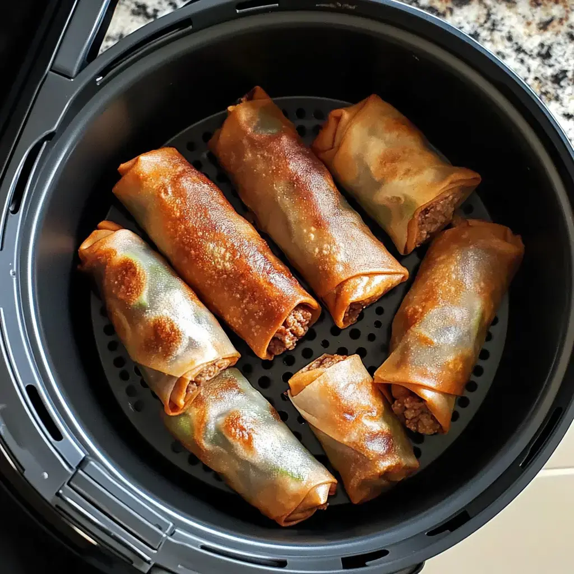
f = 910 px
7 centimeters: is the golden brown spring roll @ column 304, row 209 wider than that? no
Please estimate the real-world length of the ground meat filling @ column 435, row 217, taking its longest visible dimension. Use a full sentence. At its longest, the ground meat filling @ column 435, row 217 measures roughly 2.9 centimeters.
which is bigger between the basket ventilation hole @ column 43, row 412 and the golden brown spring roll @ column 304, row 209
Use a full sentence. When sizing up the basket ventilation hole @ column 43, row 412 and the golden brown spring roll @ column 304, row 209, the larger one is the golden brown spring roll.
the basket ventilation hole @ column 43, row 412 or the golden brown spring roll @ column 304, row 209 nearer to camera
Use a full sentence. Between the basket ventilation hole @ column 43, row 412 and the golden brown spring roll @ column 304, row 209, the one that comes first in depth is the basket ventilation hole.
Calculate the distance from the ground meat filling @ column 435, row 217 to the golden brown spring roll @ column 304, row 209. Use a full sentence. The vector from the ground meat filling @ column 435, row 217 to the golden brown spring roll @ column 304, row 209 has a length of 5.6 centimeters.
